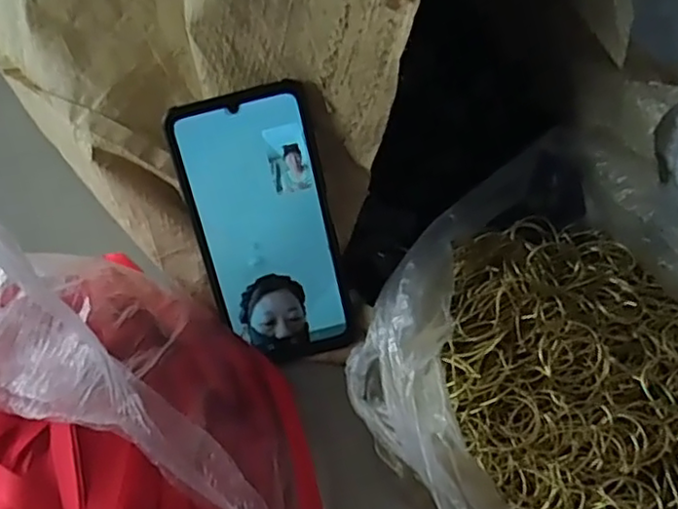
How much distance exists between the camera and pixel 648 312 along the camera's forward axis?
353 mm

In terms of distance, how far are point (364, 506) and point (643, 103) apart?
27.3 cm

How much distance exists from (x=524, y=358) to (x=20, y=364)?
9.98 inches

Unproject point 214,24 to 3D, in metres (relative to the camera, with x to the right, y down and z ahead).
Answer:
(-0.068, -0.125, 0.349)

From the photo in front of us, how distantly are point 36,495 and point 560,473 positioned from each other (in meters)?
0.247

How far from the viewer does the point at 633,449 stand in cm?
31.8

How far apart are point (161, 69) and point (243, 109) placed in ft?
0.242

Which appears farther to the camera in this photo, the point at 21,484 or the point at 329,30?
the point at 329,30

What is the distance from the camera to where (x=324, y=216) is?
1.267 feet

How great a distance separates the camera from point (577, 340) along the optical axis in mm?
336

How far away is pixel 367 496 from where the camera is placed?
1.145ft

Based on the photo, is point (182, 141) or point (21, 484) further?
point (182, 141)

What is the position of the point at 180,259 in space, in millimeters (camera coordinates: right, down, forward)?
(-101, 3, 406)

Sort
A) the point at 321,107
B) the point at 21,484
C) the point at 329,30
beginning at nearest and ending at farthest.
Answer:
the point at 21,484
the point at 329,30
the point at 321,107

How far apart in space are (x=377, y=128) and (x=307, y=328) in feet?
0.439

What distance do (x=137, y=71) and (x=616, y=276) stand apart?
0.993ft

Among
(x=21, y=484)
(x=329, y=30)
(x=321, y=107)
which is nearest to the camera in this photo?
(x=21, y=484)

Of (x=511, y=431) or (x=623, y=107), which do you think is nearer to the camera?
(x=511, y=431)

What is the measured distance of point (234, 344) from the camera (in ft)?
1.250

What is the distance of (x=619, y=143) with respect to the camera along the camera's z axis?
1.375 ft

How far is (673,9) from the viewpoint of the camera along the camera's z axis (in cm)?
47.3

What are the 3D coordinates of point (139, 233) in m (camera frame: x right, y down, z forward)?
(-0.126, -0.013, 0.404)

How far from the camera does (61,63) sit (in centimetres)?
38.4
